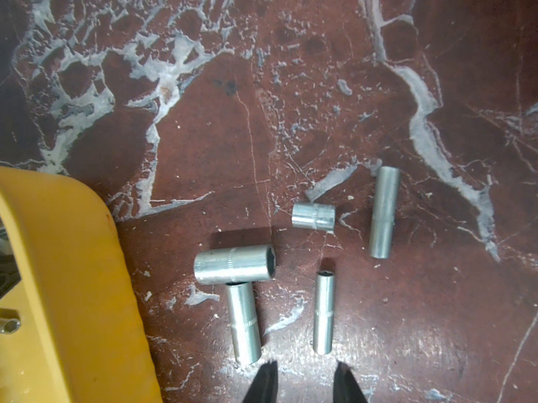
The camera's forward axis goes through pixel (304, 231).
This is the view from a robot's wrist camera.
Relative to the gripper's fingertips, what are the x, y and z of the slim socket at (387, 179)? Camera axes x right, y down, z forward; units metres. [0.045, -0.075, 0.045]
